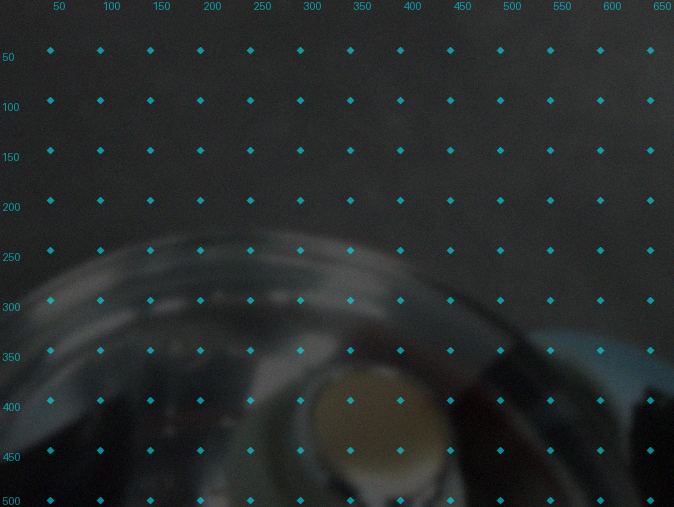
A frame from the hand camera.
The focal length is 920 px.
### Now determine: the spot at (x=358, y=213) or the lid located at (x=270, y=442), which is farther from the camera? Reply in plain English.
The spot at (x=358, y=213) is further away.

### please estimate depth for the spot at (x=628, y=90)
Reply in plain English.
Close to 31.7 in.

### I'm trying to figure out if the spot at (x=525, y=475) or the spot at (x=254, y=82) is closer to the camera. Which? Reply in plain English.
The spot at (x=525, y=475) is nearer.

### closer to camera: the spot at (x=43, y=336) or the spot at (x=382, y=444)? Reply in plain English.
Looks like the spot at (x=382, y=444).

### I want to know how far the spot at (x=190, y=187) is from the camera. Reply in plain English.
Depth: 22.1 in.

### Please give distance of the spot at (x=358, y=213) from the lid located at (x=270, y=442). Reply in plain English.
Best guess: 13.8 in.

